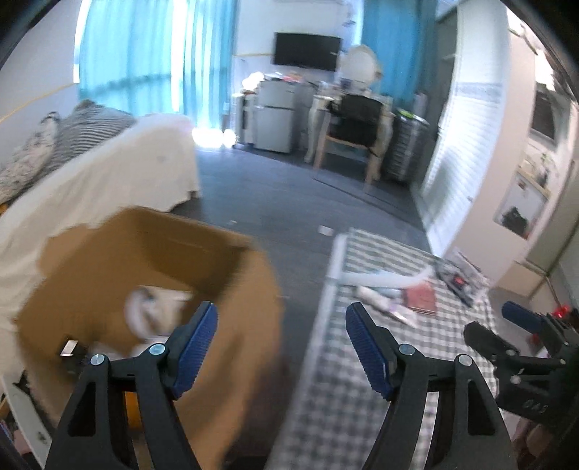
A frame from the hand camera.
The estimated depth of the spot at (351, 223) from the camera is 1.38 meters.
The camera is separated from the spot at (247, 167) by 1.90 meters.
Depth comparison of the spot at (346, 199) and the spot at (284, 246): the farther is the spot at (346, 199).
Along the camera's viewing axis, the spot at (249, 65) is 1.94 meters out.
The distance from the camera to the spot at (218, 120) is 2.58 meters.
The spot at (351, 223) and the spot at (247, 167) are 1.08 meters apart.
